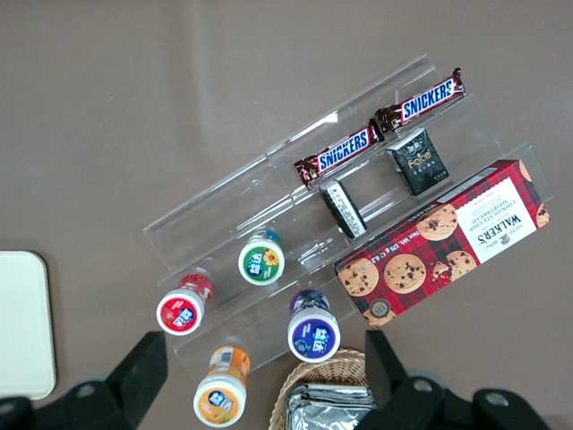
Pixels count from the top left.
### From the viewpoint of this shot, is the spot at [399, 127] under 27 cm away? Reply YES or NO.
NO

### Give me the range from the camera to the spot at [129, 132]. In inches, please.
Approximately 22 in.

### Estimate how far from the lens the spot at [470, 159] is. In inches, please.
The camera is 22 in from the spot at [470, 159].

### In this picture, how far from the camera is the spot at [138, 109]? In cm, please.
I'd estimate 56 cm.

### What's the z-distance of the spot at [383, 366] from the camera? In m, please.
I'd estimate 0.11 m.

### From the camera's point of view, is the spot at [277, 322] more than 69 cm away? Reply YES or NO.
NO

